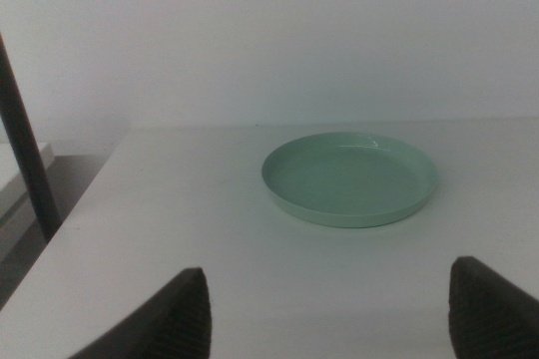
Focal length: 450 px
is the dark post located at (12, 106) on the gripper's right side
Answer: nope
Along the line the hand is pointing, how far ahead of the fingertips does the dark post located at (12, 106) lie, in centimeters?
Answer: 28.8cm
